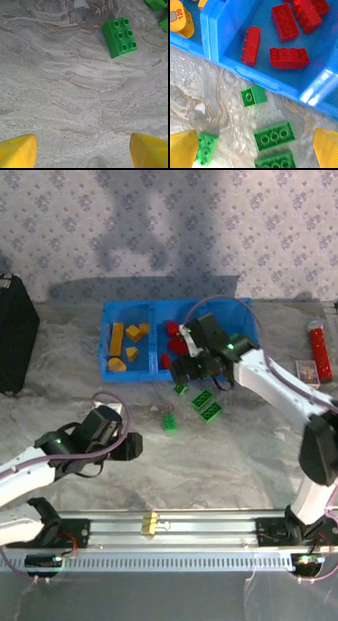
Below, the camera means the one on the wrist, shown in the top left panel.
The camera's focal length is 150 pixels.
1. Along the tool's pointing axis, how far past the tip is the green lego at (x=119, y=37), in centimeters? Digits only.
13.5
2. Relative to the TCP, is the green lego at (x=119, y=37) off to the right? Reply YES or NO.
YES
